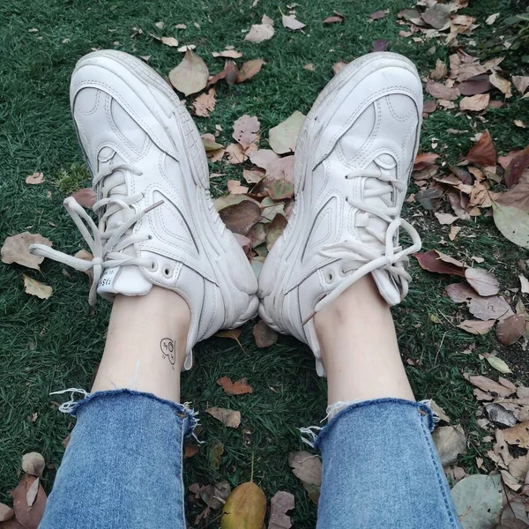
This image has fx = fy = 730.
For a 20 centimeters opening, is the chunky white sneaker at 346,196 narrow enough?
=> yes
How far should the jaws open to grab the shoe sole at 307,152?
=> Just about 9.5 centimeters.
Guess how far the chunky white sneaker at 346,196 is from the lens.
=> The chunky white sneaker at 346,196 sits about 55.8 centimeters away.
what depth is the shoe sole at 307,152 at
=> 59.2 centimeters.
